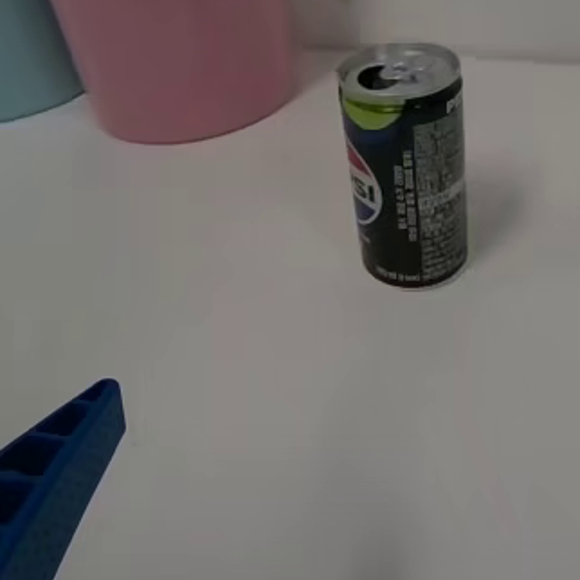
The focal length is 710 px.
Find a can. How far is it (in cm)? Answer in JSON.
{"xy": [402, 121], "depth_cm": 28.1}
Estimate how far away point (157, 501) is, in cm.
25.2
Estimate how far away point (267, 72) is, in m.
0.48
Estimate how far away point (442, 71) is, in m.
0.29
